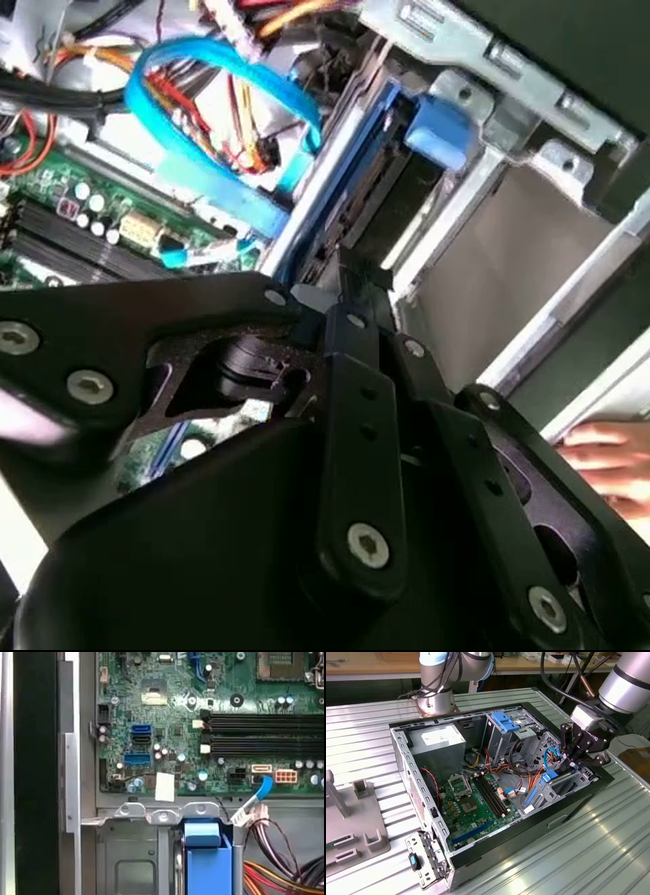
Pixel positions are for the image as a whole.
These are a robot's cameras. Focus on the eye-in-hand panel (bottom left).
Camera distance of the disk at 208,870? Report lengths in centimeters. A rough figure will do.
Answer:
17 cm
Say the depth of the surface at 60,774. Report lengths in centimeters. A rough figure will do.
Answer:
17 cm
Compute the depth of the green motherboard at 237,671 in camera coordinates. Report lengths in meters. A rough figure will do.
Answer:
0.33 m
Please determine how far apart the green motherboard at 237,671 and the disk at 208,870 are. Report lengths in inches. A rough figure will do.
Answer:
8 in
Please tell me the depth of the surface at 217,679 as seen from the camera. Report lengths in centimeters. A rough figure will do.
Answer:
33 cm
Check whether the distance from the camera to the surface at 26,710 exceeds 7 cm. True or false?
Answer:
True
